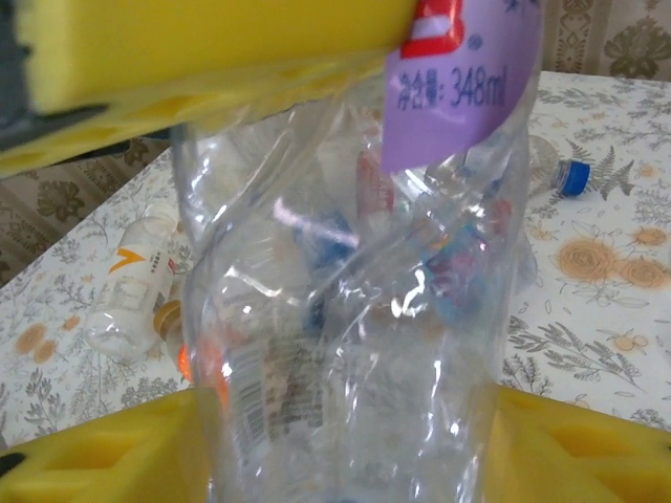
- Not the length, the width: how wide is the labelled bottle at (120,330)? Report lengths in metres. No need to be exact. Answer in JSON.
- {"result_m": 0.06}
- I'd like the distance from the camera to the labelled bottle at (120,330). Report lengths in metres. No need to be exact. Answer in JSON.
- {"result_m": 0.38}
